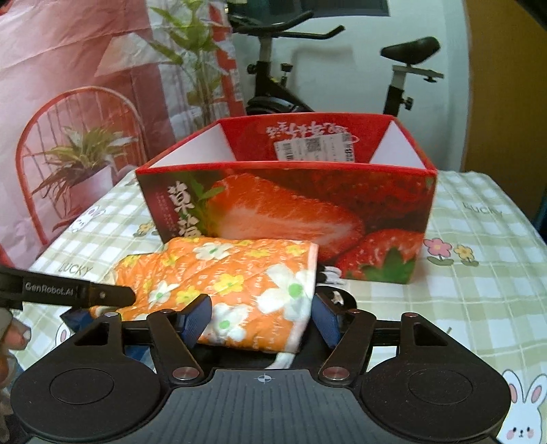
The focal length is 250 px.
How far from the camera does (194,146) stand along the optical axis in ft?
1.18

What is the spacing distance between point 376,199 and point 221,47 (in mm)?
990

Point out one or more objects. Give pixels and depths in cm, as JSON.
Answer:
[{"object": "exercise bike", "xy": [273, 85], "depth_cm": 99.8}, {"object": "printed backdrop", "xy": [68, 85], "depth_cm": 42.2}, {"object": "open-topped box", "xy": [290, 205], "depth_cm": 22.5}]

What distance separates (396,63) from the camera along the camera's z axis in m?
0.87

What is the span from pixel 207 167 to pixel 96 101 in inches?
23.03

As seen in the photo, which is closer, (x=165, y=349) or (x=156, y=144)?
(x=165, y=349)

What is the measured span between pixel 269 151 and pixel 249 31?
68.2 centimetres

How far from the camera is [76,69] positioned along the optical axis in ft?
1.37

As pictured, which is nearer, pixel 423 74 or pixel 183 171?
pixel 183 171

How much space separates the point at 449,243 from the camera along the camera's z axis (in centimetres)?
27.4

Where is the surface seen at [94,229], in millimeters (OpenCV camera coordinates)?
(-341, -20, 436)

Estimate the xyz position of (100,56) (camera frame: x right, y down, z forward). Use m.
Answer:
(-0.450, -0.507, 0.460)

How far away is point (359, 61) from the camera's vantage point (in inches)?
37.65

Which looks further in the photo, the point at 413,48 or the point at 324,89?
the point at 324,89

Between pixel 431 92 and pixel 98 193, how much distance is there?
1397 millimetres

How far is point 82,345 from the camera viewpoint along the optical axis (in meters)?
0.06

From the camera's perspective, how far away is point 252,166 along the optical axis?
21.3 cm

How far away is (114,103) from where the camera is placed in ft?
1.85
